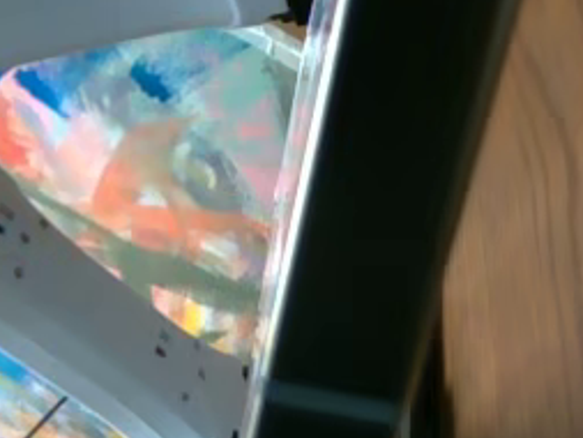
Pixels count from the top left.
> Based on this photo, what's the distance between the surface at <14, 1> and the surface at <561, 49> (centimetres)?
49.1 centimeters
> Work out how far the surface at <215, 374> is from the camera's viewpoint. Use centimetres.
41.1 centimeters
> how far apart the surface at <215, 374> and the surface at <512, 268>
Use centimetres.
23.8 centimeters
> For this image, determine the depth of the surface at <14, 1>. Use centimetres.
24.1 centimeters
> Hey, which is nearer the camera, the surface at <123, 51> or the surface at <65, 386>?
The surface at <65, 386>
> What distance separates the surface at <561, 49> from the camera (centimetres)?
61.7 centimeters
